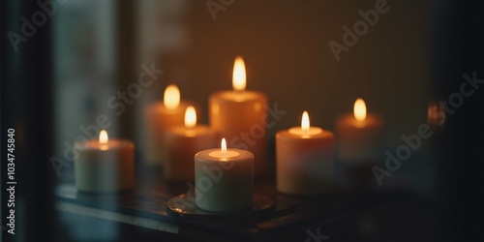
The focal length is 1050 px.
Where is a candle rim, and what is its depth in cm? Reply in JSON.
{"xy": [245, 93], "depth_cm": 122.6}
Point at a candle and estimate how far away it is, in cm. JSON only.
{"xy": [241, 116], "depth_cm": 119.1}
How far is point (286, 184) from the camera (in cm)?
112.9
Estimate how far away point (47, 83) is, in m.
1.126
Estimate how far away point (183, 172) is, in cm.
117.9
